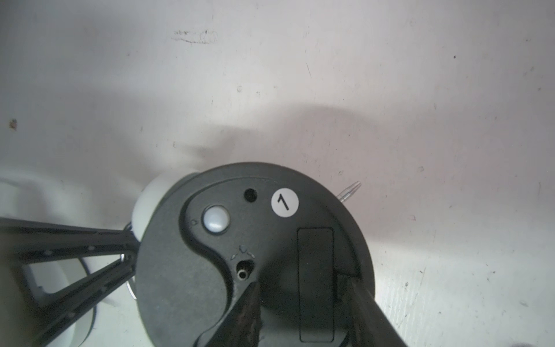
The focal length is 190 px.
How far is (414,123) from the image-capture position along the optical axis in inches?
5.32

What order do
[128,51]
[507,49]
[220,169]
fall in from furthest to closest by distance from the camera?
[128,51]
[507,49]
[220,169]

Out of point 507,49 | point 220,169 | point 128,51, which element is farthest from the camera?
point 128,51

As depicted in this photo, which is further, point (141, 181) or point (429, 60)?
point (141, 181)

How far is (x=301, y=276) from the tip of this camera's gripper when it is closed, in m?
0.013

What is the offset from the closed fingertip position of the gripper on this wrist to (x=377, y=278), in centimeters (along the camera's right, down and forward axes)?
(6.4, 1.6, 4.8)

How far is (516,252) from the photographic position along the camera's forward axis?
128 mm

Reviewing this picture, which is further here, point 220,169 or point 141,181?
point 141,181

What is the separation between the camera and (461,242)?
0.437 feet

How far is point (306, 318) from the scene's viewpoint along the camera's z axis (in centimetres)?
8.9

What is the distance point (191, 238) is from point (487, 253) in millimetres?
185

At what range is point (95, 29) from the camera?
0.174 meters

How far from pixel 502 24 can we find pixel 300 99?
0.444ft

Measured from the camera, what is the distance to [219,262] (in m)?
0.090

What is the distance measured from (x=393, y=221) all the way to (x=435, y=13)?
135 mm

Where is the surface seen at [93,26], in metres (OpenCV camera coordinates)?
(-0.176, -0.129, 0.174)

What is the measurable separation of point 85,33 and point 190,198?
0.212 metres

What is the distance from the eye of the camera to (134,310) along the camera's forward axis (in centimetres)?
18.1

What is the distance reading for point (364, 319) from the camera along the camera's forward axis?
6.7 centimetres

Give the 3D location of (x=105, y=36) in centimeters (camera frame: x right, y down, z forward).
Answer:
(-16.4, -11.9, 17.3)

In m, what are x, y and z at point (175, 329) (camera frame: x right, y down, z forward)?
(-0.055, 0.067, 0.093)

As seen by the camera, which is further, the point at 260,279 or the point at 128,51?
the point at 128,51

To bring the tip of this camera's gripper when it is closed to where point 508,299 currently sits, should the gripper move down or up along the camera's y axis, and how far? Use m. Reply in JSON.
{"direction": "down", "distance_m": 0.024}

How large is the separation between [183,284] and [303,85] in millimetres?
140

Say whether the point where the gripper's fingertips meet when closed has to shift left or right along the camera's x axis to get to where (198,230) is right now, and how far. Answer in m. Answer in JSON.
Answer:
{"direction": "left", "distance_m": 0.042}

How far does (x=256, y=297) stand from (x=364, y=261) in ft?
0.165

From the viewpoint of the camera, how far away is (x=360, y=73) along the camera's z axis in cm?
14.0
